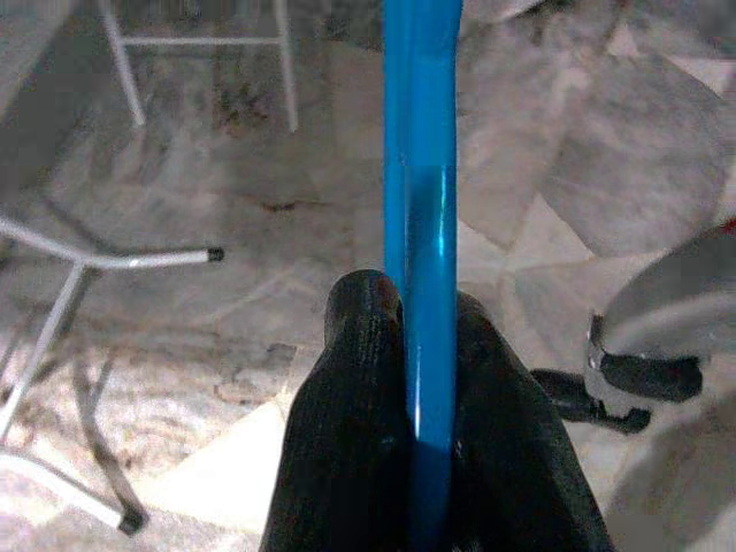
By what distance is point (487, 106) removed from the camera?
101.4 cm

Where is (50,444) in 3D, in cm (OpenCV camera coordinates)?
(-55.7, 29.5, 80.5)

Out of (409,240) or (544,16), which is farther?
(544,16)

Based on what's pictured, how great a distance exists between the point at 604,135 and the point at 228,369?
2.841 ft

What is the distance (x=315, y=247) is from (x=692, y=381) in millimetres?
639

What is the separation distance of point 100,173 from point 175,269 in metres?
0.340

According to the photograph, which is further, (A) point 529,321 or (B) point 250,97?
(B) point 250,97

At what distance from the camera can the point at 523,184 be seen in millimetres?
925

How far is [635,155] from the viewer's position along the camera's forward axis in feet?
3.030

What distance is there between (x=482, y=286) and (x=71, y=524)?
77.9 cm

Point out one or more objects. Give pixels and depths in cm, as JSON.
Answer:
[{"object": "blue bar", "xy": [420, 208], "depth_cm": 6.3}]

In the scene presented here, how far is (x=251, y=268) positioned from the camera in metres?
0.895

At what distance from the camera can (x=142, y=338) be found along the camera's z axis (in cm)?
86.7

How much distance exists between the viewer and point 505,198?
916mm

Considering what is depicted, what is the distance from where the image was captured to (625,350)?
41.8cm

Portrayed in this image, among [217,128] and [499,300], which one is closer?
[499,300]

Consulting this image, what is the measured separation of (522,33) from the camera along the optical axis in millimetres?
1092

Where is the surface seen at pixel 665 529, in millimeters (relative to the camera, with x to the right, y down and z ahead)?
(415, 361, 659)
